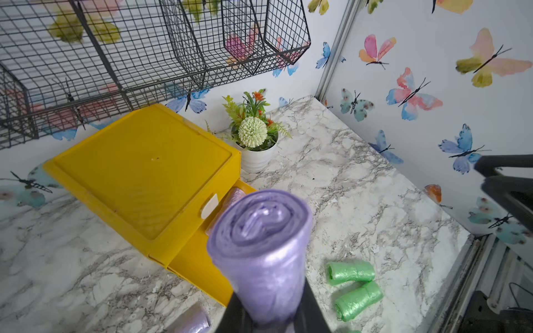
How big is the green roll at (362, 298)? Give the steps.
Real size ≈ 10.8 cm
Endpoints: (336, 312), (380, 290)
Size in the image = sqrt((380 - 336)^2 + (312 - 290)^2) = 49 px
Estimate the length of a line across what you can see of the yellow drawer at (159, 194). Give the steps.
Real size ≈ 18.5 cm
Endpoints: (130, 243), (201, 129)
Size in the image = sqrt((201 - 130)^2 + (243 - 129)^2) = 134 px
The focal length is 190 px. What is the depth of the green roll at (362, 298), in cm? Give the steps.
Distance from the camera = focal length * real size / size in the image = 190 * 10.8 / 49 = 41.9 cm
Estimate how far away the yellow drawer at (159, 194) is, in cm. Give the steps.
Distance from the camera = focal length * real size / size in the image = 190 * 18.5 / 134 = 26.2 cm
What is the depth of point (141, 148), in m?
0.29
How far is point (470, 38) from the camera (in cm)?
44.2
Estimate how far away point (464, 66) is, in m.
0.47
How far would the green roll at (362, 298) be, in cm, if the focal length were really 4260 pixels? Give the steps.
Distance from the camera = focal length * real size / size in the image = 4260 * 10.8 / 49 = 938.9 cm
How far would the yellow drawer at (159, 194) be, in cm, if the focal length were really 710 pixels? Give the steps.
Distance from the camera = focal length * real size / size in the image = 710 * 18.5 / 134 = 98.0 cm
